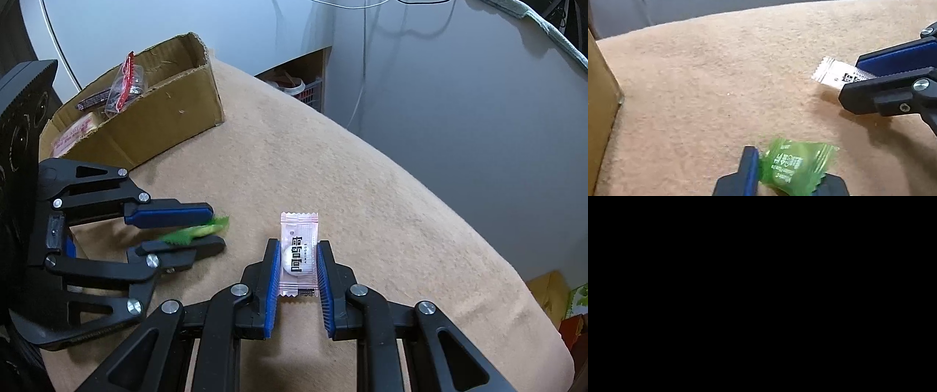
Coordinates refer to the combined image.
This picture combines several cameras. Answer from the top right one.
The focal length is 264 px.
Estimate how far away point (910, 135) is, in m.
0.136
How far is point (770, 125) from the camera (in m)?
0.138
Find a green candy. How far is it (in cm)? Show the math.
Location: (796, 168)
Opposite edges: (778, 190), (805, 142)
Span in pixels = sqrt((805 - 778)^2 + (190 - 142)^2) = 55 px
Real span: about 2.4 cm
Depth = focal length * real span / span in pixels = 264 * 2.4 / 55 = 11.5 cm
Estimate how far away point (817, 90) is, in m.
0.154
